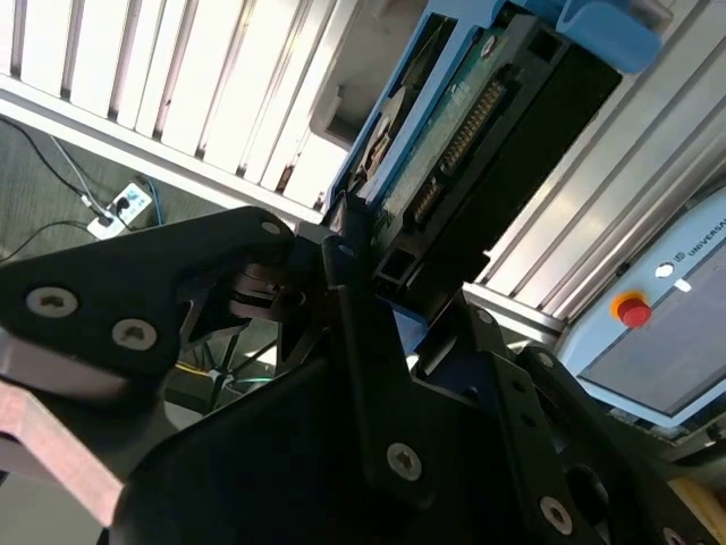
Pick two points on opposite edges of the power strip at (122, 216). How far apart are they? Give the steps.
True span ≈ 7.9 cm
Edge pixels: (110, 204), (130, 224)
Span in pixels = sqrt((130 - 110)^2 + (224 - 204)^2) = 28 px
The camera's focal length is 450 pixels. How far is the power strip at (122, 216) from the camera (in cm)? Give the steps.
Depth = focal length * true span / span in pixels = 450 * 7.9 / 28 = 127.0 cm
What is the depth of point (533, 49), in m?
0.090
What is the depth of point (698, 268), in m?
0.450
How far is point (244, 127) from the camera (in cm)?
40.7
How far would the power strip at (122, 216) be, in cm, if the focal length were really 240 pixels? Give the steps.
Depth = focal length * true span / span in pixels = 240 * 7.9 / 28 = 67.7 cm
